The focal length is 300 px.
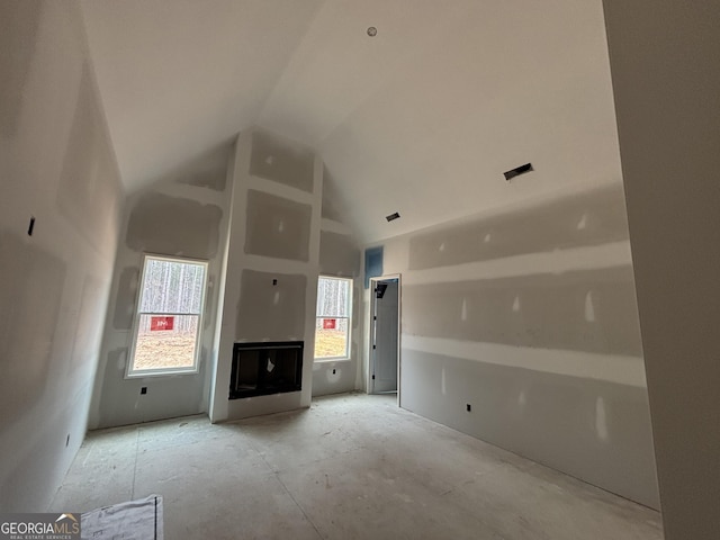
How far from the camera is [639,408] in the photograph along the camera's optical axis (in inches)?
104

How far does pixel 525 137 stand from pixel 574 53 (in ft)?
2.61

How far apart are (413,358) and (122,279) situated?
440 centimetres

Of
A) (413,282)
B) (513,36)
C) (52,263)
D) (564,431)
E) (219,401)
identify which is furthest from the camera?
(413,282)

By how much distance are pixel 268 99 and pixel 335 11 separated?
1.64 metres

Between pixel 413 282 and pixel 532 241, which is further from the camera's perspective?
pixel 413 282

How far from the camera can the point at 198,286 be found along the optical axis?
466 centimetres

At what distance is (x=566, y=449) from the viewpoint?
3.05 m

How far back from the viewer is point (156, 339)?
4.27 m

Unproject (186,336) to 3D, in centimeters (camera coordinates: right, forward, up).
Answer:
(-261, 448, -100)

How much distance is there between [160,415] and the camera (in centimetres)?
412

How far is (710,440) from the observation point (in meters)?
0.65

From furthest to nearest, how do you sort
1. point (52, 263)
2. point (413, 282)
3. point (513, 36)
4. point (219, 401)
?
1. point (413, 282)
2. point (219, 401)
3. point (513, 36)
4. point (52, 263)

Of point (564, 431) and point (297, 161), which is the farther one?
point (297, 161)

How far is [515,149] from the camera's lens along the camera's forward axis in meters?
3.34

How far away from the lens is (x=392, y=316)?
6141mm

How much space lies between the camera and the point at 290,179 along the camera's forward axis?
5.07 m

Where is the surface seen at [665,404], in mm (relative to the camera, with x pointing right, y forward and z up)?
(728, 711, -320)

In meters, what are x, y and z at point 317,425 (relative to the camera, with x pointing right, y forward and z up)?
(-0.57, 4.06, -2.12)

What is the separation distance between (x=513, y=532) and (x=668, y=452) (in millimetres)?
2124

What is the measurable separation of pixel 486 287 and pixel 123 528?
4.15 metres

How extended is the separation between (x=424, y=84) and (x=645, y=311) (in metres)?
3.35

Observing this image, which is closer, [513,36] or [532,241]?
[513,36]
